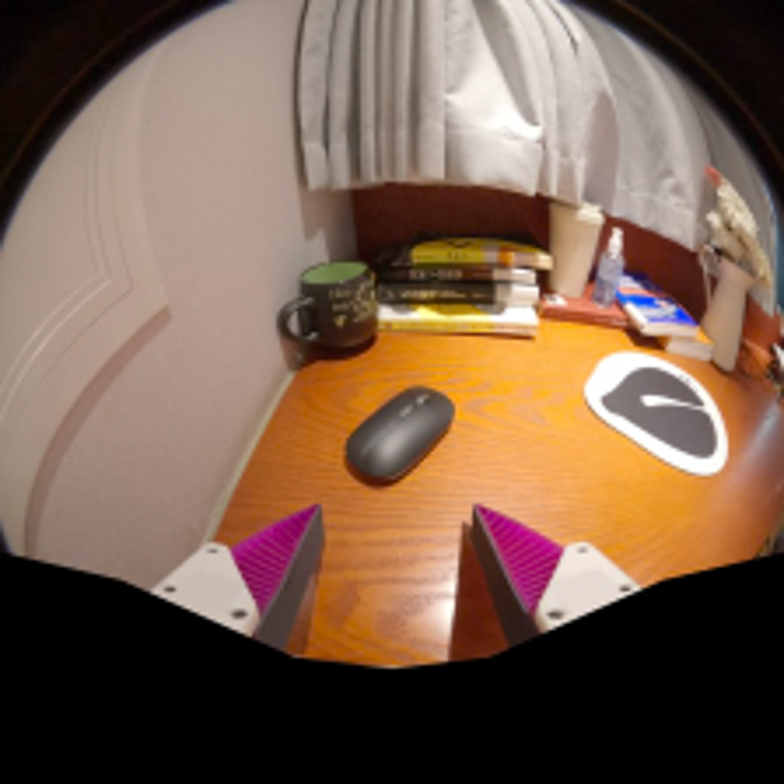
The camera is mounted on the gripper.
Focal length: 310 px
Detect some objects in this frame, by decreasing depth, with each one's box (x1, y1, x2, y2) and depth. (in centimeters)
1. book: [374, 280, 539, 304]; 40.4 cm
2. book: [539, 284, 630, 329]; 40.1 cm
3. book: [410, 238, 553, 270]; 39.9 cm
4. book: [374, 262, 539, 284]; 38.5 cm
5. book: [378, 304, 539, 336]; 37.3 cm
6. white cup: [550, 200, 606, 298]; 34.3 cm
7. clear spray bottle: [592, 228, 626, 308]; 33.9 cm
8. dark green mug: [276, 262, 378, 350]; 31.7 cm
9. black computer mouse: [346, 385, 455, 483]; 25.0 cm

